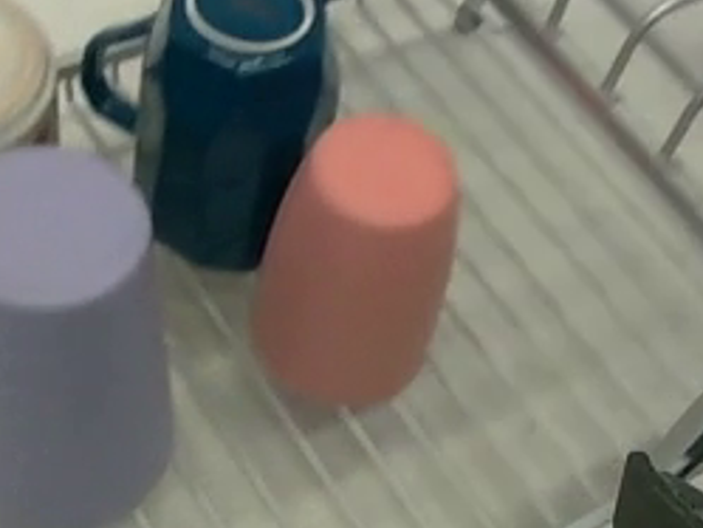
Suppose someone at the camera is told the dark blue mug is rightward of the pink tumbler at (354, 272). Were they told the truth?
No.
Which way would a fan aimed from the dark blue mug at the lavender tumbler at (55, 376) push the air, right or left as seen by the camera?
Left.
Suppose something hits the pink tumbler at (354, 272) on the side next to the lavender tumbler at (55, 376). Does the pink tumbler at (354, 272) move right or left in the image?
Right.
